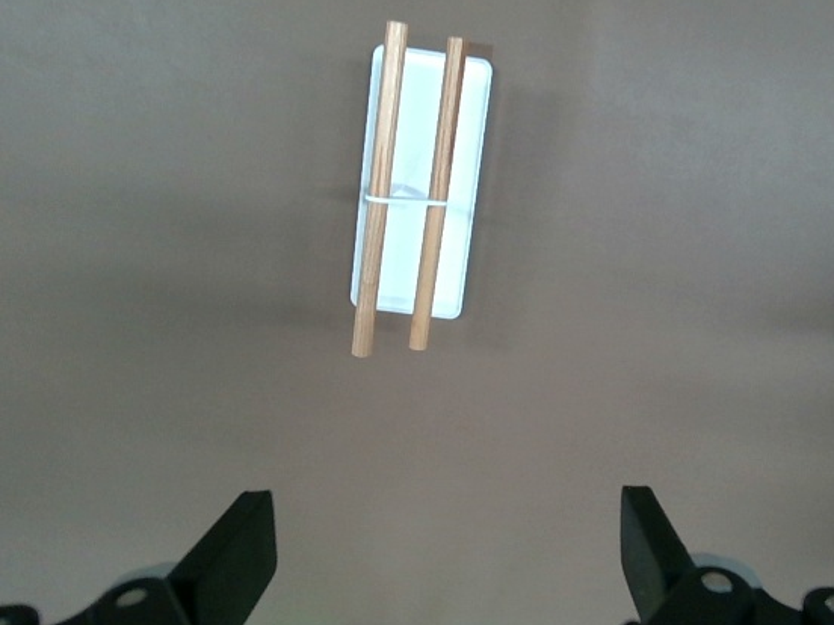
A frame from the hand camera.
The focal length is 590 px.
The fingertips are 40.4 centimetres off the table.
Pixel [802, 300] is 0.0 centimetres above the table.
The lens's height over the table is 55.2 centimetres.
